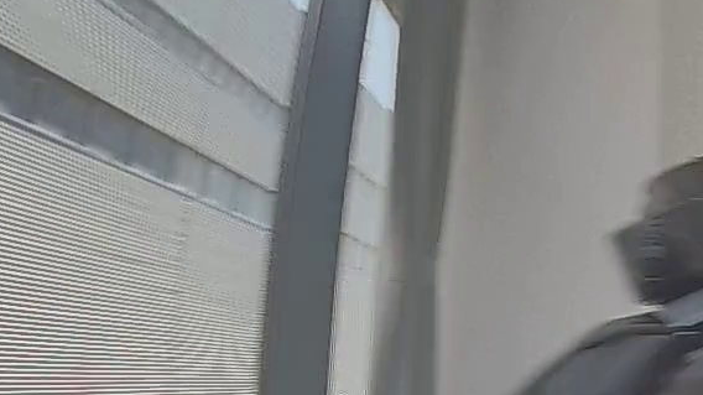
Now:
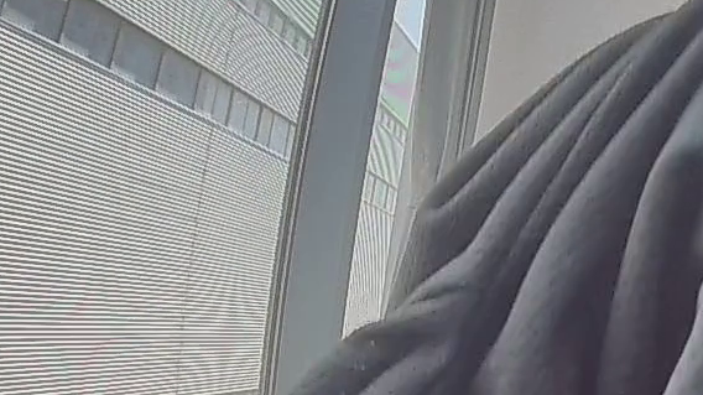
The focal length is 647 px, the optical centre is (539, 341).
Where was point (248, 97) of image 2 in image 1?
[223, 168]
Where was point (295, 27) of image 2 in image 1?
[266, 97]
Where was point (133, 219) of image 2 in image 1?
[113, 297]
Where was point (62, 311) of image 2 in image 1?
[48, 392]
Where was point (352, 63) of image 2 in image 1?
[322, 130]
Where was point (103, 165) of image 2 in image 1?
[82, 246]
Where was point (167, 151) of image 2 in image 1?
[145, 228]
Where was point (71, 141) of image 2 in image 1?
[50, 224]
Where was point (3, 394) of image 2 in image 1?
out of view
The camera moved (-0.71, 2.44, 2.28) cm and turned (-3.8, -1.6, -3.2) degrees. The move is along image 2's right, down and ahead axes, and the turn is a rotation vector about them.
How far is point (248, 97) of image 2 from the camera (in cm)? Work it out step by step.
In image 1: (223, 168)
Lens distortion: too large to triangulate
Depth ~ 113.9 cm
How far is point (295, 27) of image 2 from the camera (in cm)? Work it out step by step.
In image 1: (266, 97)
Lens distortion: too large to triangulate
Depth ~ 124.2 cm
